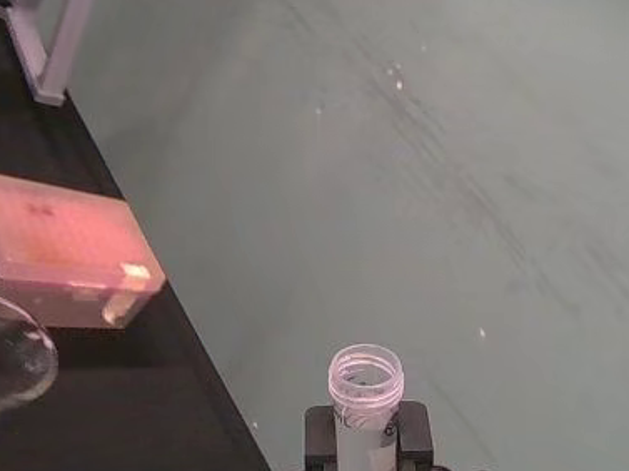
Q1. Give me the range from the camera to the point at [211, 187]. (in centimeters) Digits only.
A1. 103.6

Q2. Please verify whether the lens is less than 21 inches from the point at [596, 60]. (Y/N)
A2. N

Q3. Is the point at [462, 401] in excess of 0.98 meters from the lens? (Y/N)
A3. N

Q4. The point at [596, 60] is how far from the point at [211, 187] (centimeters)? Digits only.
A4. 59.2

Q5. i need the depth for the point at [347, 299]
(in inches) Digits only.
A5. 33.8

